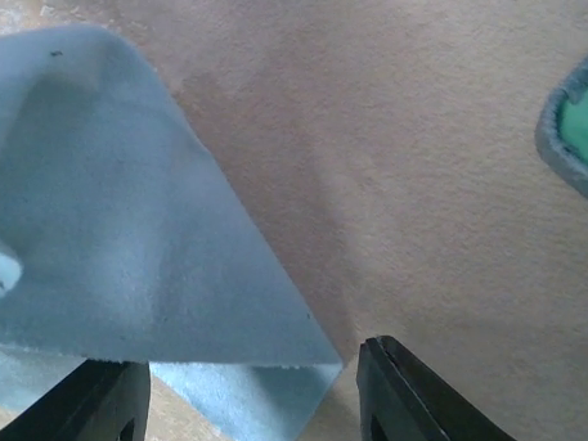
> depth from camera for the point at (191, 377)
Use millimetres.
120 millimetres from the camera.
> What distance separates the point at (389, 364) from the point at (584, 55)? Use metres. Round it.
They're about 0.07 metres apart.
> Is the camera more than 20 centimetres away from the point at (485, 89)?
no
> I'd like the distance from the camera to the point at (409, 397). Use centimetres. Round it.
About 7 centimetres.
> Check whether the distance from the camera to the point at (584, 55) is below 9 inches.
yes
